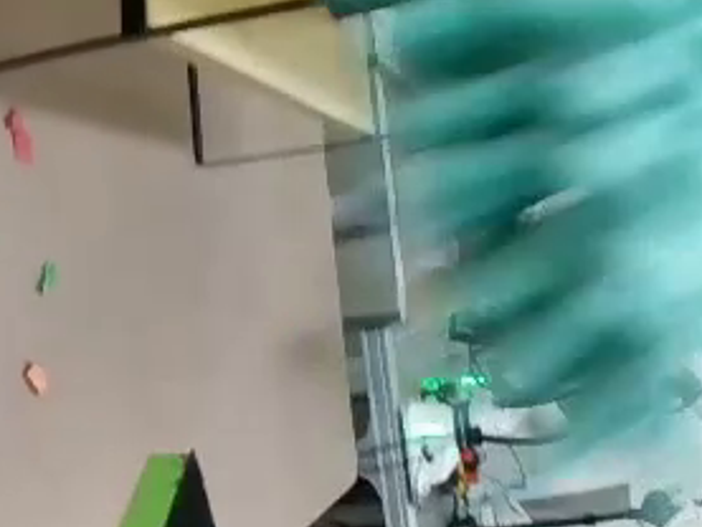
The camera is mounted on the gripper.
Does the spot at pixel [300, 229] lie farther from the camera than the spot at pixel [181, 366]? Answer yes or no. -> Yes
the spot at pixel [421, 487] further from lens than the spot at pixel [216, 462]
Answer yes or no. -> Yes
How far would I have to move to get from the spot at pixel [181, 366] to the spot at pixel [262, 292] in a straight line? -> About 21.4 cm
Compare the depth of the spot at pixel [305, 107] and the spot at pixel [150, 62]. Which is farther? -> The spot at pixel [150, 62]
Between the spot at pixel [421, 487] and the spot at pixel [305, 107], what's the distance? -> About 182.0 cm
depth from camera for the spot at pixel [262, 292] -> About 92.3 cm
